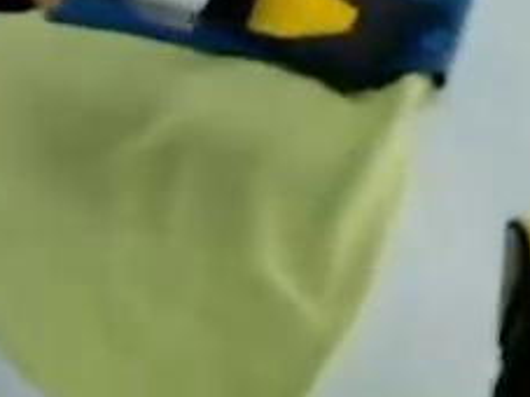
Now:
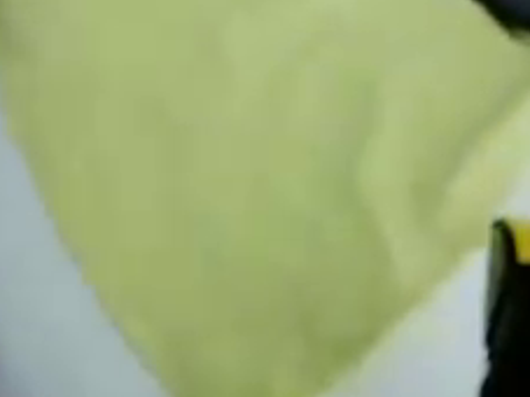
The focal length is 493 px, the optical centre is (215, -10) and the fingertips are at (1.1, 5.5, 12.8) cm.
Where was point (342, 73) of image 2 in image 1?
[209, 177]
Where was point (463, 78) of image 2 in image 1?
[315, 149]
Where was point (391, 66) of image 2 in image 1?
[249, 158]
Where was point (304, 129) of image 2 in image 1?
[190, 234]
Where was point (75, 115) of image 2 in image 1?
out of view
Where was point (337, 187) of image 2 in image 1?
[232, 276]
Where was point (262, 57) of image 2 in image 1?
[135, 183]
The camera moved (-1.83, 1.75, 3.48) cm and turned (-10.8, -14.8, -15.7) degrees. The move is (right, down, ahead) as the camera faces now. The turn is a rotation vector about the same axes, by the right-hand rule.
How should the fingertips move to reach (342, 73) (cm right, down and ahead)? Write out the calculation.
In image 1: (209, 177)
Lens distortion: too large to triangulate
Depth ≈ 21.3 cm
Right of the camera ≈ 5.7 cm
Down from the camera ≈ 3.7 cm
From the fingertips = (right, down, depth) - fingertips = (5.7, 3.7, 21.3) - (1.1, 5.5, 12.8) = (4.6, -1.8, 8.5) cm
Between the fingers? no
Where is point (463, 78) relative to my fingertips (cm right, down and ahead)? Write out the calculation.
In image 1: (315, 149)
Lens distortion: too large to triangulate
Depth ≈ 20.1 cm
Right of the camera ≈ 11.3 cm
Down from the camera ≈ 4.0 cm
From the fingertips = (right, down, depth) - fingertips = (11.3, 4.0, 20.1) - (1.1, 5.5, 12.8) = (10.2, -1.5, 7.3) cm
Between the fingers? no
